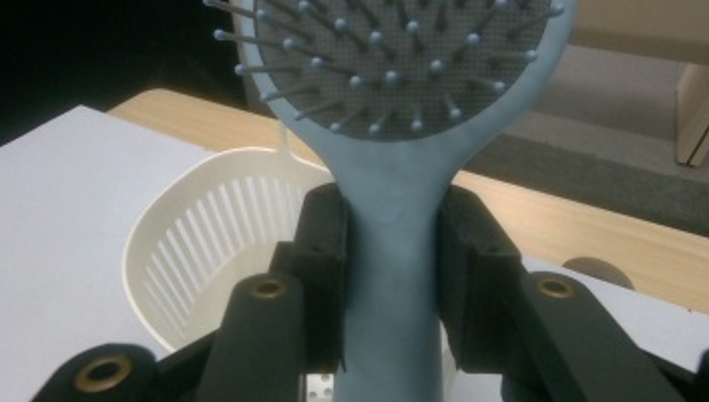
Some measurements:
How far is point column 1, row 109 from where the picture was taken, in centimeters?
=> The depth is 92.4 cm.
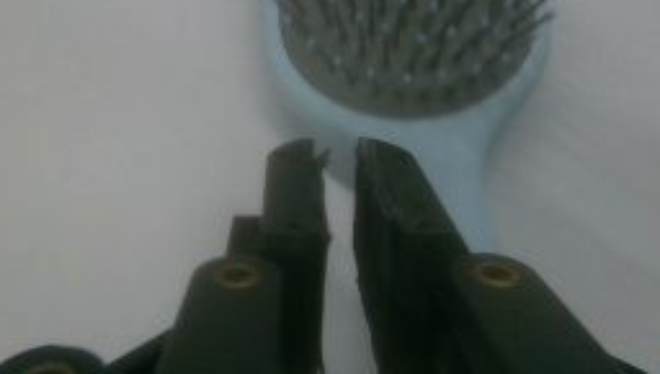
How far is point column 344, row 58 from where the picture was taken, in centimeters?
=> The depth is 11.7 cm.
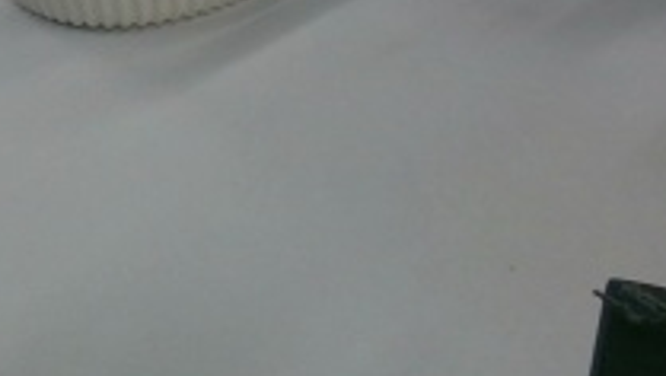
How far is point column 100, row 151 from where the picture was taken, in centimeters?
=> The depth is 23.5 cm.
